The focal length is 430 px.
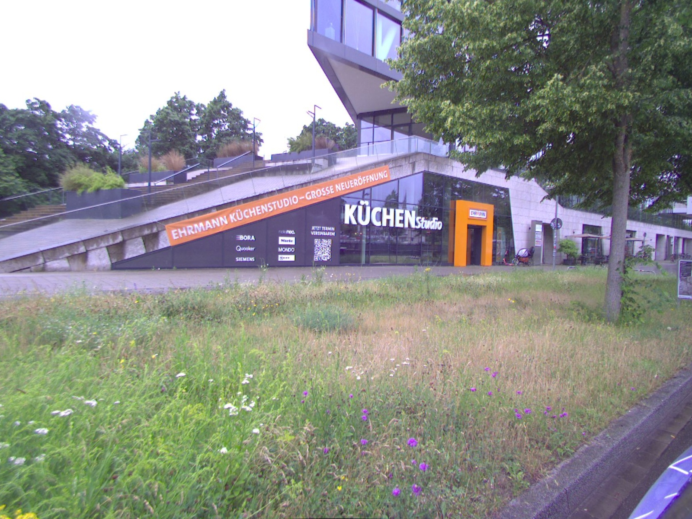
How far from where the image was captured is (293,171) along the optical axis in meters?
23.0

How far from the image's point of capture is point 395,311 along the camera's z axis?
25.5 ft

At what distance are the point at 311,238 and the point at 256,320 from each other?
14.1m

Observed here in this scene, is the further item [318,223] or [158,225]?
[318,223]

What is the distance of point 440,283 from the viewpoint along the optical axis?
12.0 metres

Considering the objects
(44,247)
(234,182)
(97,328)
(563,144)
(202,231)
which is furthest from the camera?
(234,182)

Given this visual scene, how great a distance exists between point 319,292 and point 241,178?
16405 millimetres

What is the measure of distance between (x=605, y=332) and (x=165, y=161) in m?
23.9

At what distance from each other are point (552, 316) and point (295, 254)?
44.0ft

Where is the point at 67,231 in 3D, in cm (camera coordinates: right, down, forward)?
(-946, -93, 1440)

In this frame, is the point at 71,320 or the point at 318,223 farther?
the point at 318,223

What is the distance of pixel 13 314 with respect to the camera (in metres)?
5.22

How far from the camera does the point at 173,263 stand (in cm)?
1616

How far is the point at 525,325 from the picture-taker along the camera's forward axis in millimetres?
6752

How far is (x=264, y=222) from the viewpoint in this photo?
18.5 meters

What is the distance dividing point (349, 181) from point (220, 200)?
637 centimetres

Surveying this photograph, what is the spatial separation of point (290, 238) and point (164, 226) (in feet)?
18.1

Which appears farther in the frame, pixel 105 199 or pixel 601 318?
pixel 105 199

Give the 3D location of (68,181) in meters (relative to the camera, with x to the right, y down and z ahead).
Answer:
(-12.21, -3.30, 18.65)

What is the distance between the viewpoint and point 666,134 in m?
8.58

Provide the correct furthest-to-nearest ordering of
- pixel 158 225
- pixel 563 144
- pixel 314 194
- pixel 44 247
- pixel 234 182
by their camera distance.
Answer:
pixel 234 182, pixel 314 194, pixel 158 225, pixel 44 247, pixel 563 144

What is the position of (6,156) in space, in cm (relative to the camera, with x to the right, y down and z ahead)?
(-2695, -785, 3344)

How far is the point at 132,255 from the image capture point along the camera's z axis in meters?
15.3
